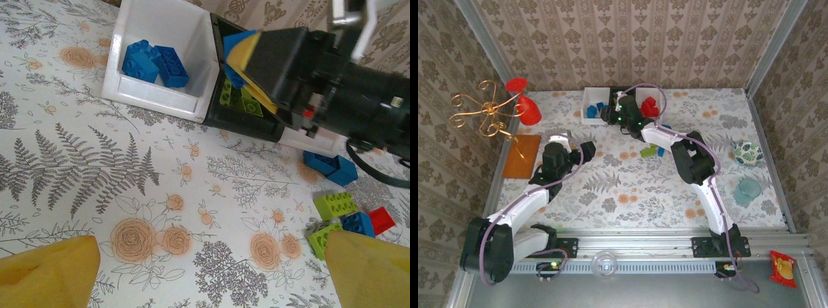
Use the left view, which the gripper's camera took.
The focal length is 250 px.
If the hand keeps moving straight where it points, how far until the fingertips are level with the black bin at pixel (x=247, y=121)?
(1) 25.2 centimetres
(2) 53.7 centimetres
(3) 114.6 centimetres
1
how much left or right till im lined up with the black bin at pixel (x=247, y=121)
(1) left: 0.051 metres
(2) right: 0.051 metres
2
